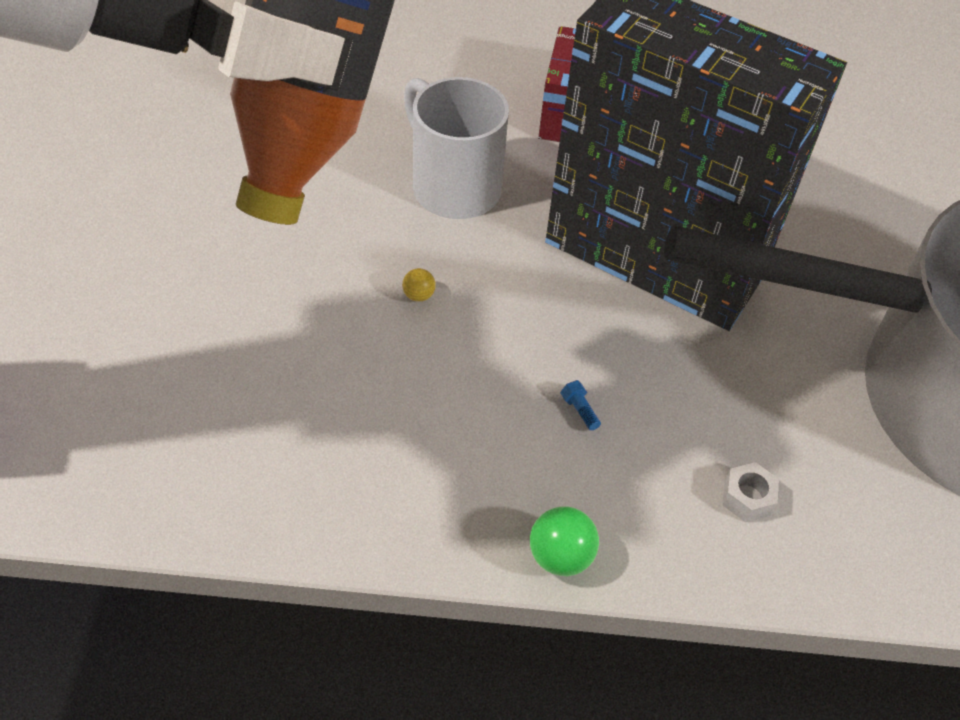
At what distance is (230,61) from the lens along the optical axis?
0.41m

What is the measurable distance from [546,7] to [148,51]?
373mm

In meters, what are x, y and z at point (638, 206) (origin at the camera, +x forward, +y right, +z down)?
(0.763, 0.113, -0.109)

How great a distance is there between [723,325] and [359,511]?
0.30 m

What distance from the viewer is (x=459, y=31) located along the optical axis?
1003 millimetres

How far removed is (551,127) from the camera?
2.971ft

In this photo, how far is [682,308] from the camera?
81.0 centimetres

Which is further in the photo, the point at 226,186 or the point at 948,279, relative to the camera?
the point at 226,186

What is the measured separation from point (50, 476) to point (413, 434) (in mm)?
238

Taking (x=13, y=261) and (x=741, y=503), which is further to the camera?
(x=13, y=261)

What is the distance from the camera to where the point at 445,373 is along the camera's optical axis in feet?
2.51

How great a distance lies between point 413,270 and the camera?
0.79 metres

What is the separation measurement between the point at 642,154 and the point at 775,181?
9.4 cm

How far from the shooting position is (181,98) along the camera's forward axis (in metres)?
0.93

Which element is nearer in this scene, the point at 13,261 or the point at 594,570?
the point at 594,570

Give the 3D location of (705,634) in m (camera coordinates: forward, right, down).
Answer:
(0.672, 0.141, 0.172)

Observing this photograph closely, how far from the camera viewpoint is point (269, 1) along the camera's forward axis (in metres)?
0.46

